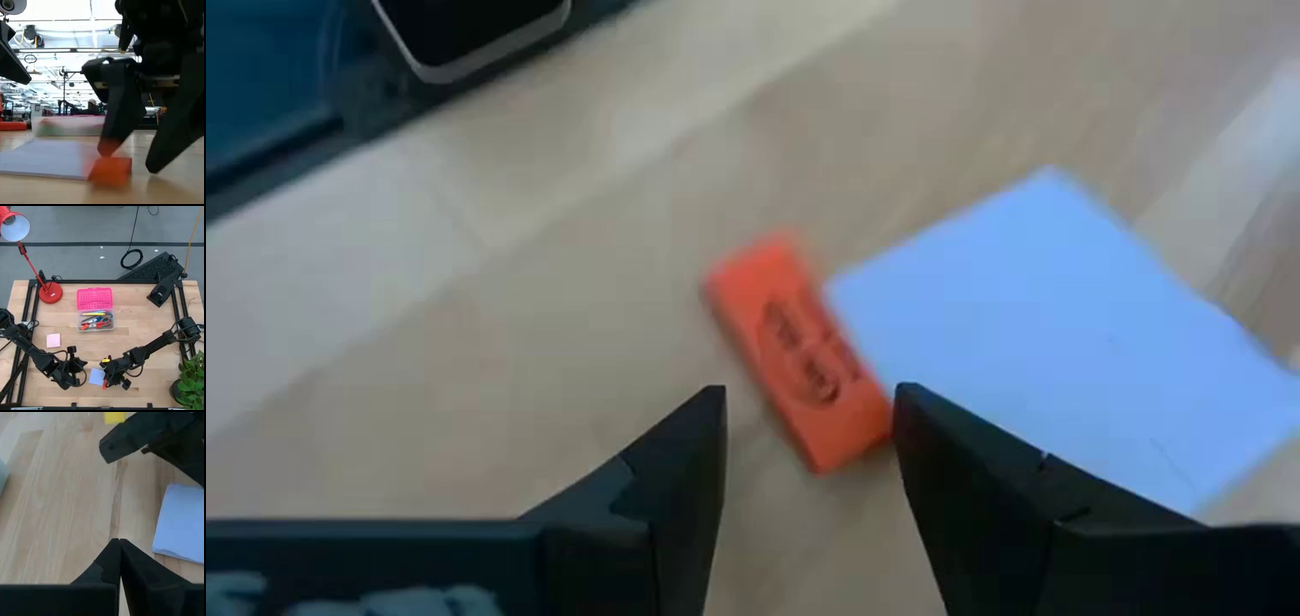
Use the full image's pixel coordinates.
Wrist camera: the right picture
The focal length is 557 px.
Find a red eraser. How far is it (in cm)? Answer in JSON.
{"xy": [788, 370], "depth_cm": 11.5}
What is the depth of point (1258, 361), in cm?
12.9
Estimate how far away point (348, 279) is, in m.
0.118
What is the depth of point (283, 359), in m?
0.111
